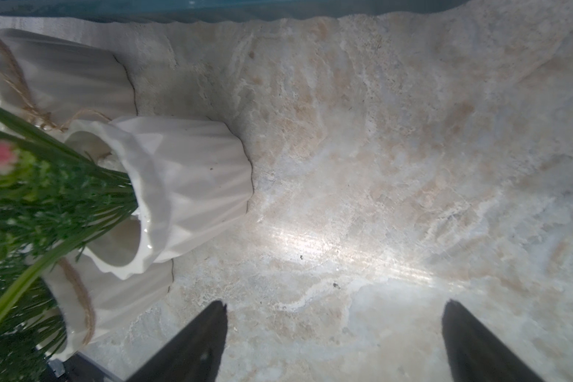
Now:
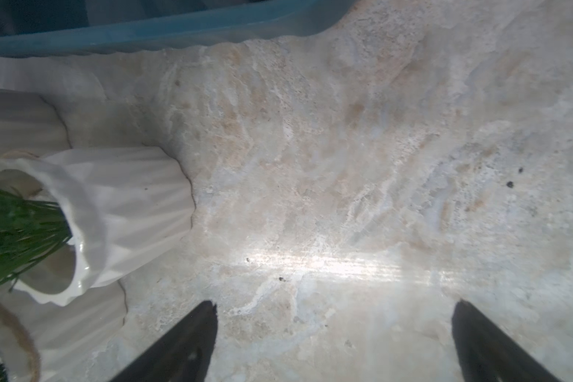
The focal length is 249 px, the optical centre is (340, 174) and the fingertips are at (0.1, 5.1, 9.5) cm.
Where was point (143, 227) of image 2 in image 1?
[205, 210]
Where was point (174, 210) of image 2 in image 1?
[235, 194]
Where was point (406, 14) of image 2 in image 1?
out of view
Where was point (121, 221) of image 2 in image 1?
[186, 202]
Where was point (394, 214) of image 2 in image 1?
[488, 243]
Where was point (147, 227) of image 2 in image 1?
[209, 210]
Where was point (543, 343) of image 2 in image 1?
out of view
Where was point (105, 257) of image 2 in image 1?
[167, 237]
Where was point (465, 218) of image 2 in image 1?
out of view
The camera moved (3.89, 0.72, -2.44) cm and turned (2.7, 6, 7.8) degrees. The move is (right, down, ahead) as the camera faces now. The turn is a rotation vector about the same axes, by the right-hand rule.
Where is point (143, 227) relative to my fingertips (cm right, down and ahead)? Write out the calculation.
Match in image 1: (205, 210)
Lens distortion: small
With the camera's turn undone = (205, 210) rotated by (-2.7, -6, -7.8) degrees = (175, 246)
Shift in x = 175 − 143 = 32 px
Pixels from centre = 175 − 340 = -165 px
Depth = (focal length × move right − pixels from centre × move ahead) ÷ shift = (249 × 3.89 − (-165) × (-2.44)) ÷ 32 = (968.61 − 402.6) ÷ 32 = 566.01 ÷ 32 = 17.7 cm
Right of the camera ≈ -14.0 cm
Down from the camera ≈ 3.6 cm
Offset = (right, down, depth) − fingertips = (-14.0, 3.6, 17.7) − (0.1, 5.1, 9.5) = (-14.1, -1.5, 8.2) cm
If I closed now, would that point be between the fingertips? no
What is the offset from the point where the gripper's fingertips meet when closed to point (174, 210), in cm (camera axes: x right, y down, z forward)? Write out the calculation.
Match in image 1: (235, 194)
Lens distortion: small
With the camera's turn undone = (235, 194) rotated by (-2.7, -6, -7.8) degrees = (207, 224)
Shift in x = 207 − 174 = 33 px
Pixels from centre = 207 − 340 = -133 px
Depth = (focal length × move right − pixels from centre × move ahead) ÷ shift = (249 × 3.89 − (-133) × (-2.44)) ÷ 33 = (968.61 − 324.52) ÷ 33 = 644.09 ÷ 33 = 19.5 cm
Right of the camera = (x − centre x) × depth ÷ focal length = (174 − 340) × 19.5 ÷ 249 = -13.0 cm
Down from the camera = (y − centre y) × depth ÷ focal length = (210 − 174) × 19.5 ÷ 249 = 2.8 cm
Offset = (right, down, depth) − fingertips = (-13.0, 2.8, 19.5) − (0.1, 5.1, 9.5) = (-13.1, -2.3, 10.0) cm
If I closed now, would that point be between the fingertips? no
